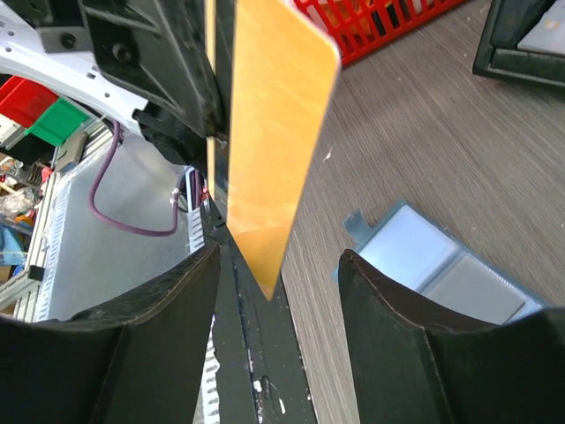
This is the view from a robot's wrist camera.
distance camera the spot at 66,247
66.7 cm
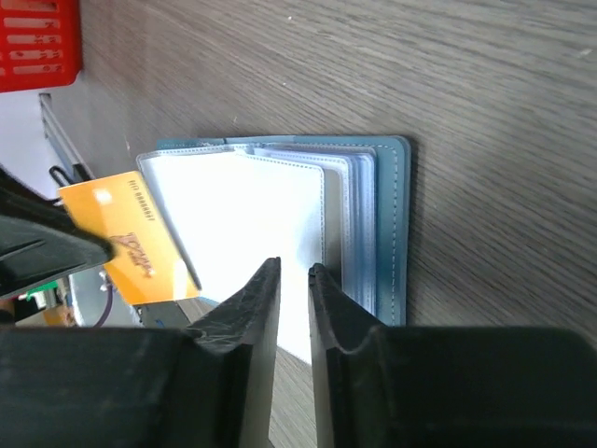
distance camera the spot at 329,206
13.9 cm
